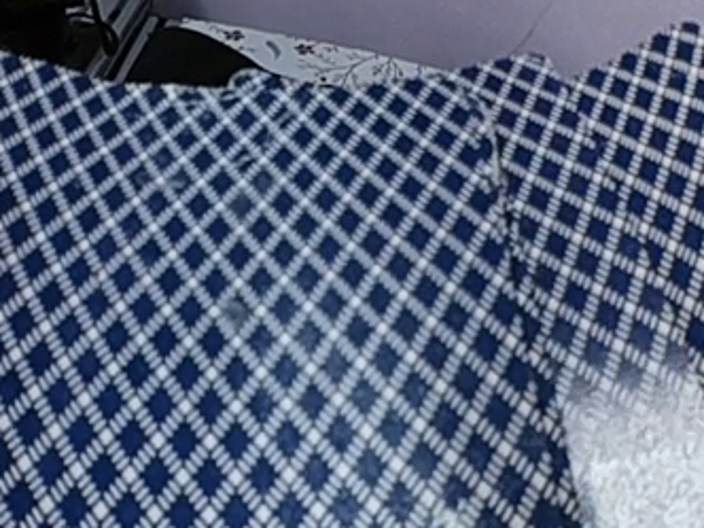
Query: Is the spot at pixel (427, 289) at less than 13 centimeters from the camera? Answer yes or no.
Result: Yes
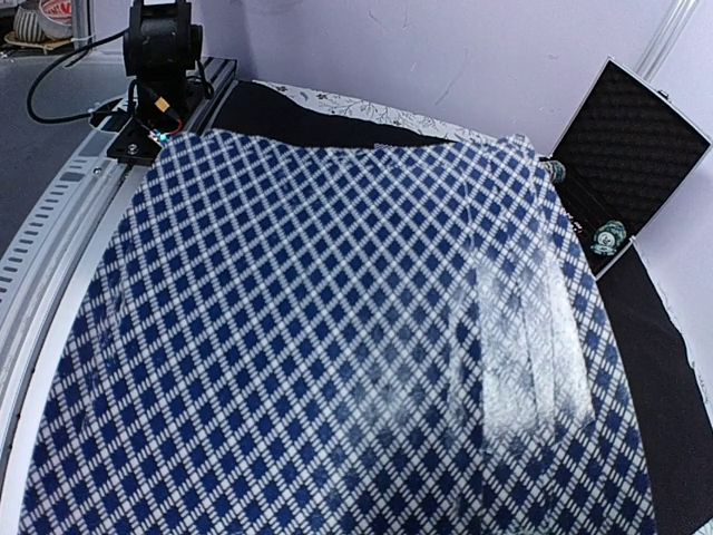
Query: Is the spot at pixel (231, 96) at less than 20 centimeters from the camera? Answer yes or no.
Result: No
